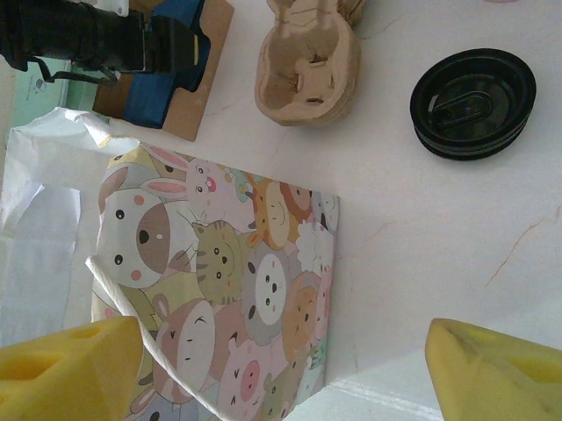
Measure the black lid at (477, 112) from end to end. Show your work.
Actual size ≈ 9.0 cm
Endpoints: (460, 53), (489, 154)
Size in the image = sqrt((489 - 460)^2 + (154 - 53)^2) = 105 px
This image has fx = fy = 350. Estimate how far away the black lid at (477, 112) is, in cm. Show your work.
Depth = focal length * actual size / size in the image = 350 * 9.0 / 105 = 30.0 cm
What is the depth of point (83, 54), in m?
0.355
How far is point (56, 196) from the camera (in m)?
0.242
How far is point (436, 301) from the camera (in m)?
0.316
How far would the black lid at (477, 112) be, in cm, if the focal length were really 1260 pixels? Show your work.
Depth = focal length * actual size / size in the image = 1260 * 9.0 / 105 = 108.0 cm
